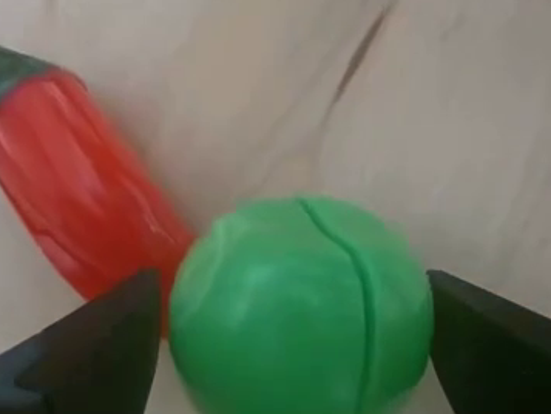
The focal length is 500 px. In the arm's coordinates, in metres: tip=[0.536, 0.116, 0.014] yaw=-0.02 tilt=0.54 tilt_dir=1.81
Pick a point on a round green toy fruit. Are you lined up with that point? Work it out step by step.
Round green toy fruit: at (303, 295)
Where the gripper would land: (283, 303)
Error right in the picture ≈ 0.005 m
Error up in the picture ≈ 0.001 m
Picture right, in the arm's axes = (cos(yaw), sin(yaw)) = (cos(-0.02), sin(-0.02)) = (1.000, -0.020)
Picture up, in the arm's axes = (-sin(yaw), cos(yaw)) = (0.020, 1.000)
Move = error right × picture right + error up × picture up = 0.005 × (1.000, -0.020) + 0.001 × (0.020, 1.000) = (0.005, 0.001) m
Target = tip + move = (0.536, 0.116) + (0.005, 0.001) = (0.541, 0.117) m
Length of the move = √(0.005² + 0.001²) = 0.005 m
Lined up (within 0.02 m)? 0.005 < 0.02, so yes
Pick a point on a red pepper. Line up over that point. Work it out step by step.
Red pepper: at (107, 227)
Where the gripper would land: (283, 303)
Error right in the picture ≈ -0.038 m
Error up in the picture ≈ 0.016 m
Picture right, in the arm's axes = (cos(yaw), sin(yaw)) = (cos(-0.02), sin(-0.02)) = (1.000, -0.020)
Picture up, in the arm's axes = (-sin(yaw), cos(yaw)) = (0.020, 1.000)
Move = error right × picture right + error up × picture up = -0.038 × (1.000, -0.020) + 0.016 × (0.020, 1.000) = (-0.038, 0.017) m
Target = tip + move = (0.536, 0.116) + (-0.038, 0.017) = (0.498, 0.133) m
Length of the move = √((-0.038)² + 0.017²) = 0.042 m
Already lined up (within 0.02 m)? 0.042 ≥ 0.02, so no
